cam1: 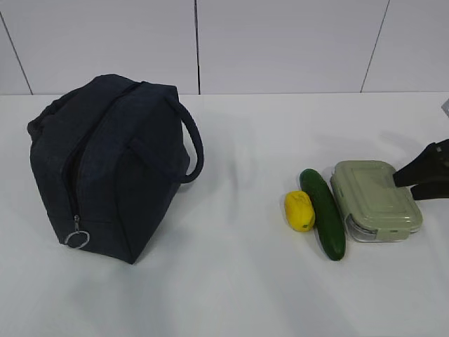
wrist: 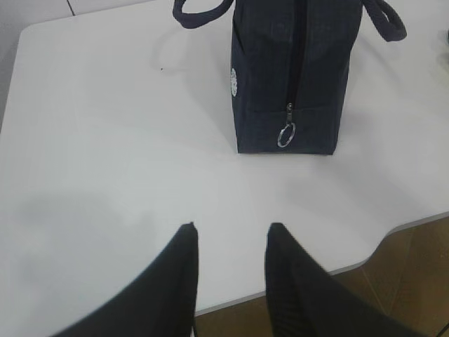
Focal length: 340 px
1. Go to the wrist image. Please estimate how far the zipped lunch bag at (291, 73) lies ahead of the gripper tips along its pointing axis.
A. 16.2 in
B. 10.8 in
B
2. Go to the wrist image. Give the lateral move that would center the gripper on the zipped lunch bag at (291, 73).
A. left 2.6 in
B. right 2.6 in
B
